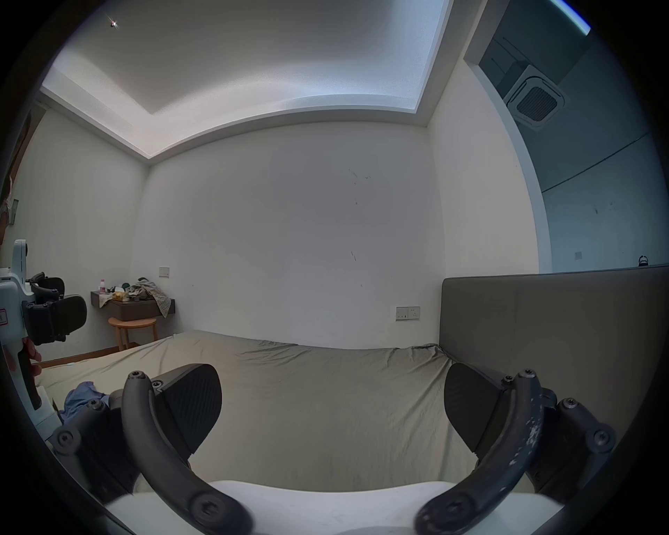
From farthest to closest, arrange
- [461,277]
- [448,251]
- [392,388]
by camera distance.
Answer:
[448,251]
[461,277]
[392,388]

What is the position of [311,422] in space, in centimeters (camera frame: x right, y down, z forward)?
(-7.9, 52.3, 53.6)

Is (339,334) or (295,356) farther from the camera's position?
(339,334)

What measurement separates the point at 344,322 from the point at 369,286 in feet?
0.987

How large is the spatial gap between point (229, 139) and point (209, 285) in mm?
1422

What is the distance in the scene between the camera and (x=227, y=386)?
68.6 cm

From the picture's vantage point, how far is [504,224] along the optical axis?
0.685m

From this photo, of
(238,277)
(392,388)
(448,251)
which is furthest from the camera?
(238,277)

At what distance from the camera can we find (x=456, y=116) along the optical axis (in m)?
0.897

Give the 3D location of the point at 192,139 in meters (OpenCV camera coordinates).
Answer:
(-1.480, -1.343, 1.414)

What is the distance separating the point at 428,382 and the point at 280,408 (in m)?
0.672

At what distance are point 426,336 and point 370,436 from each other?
1.014m

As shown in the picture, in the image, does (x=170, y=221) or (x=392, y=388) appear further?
(x=170, y=221)

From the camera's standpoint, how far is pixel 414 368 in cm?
94.8

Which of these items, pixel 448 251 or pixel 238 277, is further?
pixel 238 277

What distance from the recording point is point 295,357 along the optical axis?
1116mm

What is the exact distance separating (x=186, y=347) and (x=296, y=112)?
6.574 feet

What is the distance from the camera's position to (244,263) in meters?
1.420

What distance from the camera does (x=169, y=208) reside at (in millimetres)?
1510

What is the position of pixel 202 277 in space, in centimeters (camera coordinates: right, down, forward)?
(-111.6, 8.2, 143.9)

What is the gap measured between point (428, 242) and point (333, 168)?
3.023 ft

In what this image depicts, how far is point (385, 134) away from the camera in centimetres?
142.6

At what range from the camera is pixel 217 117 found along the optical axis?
4.871ft
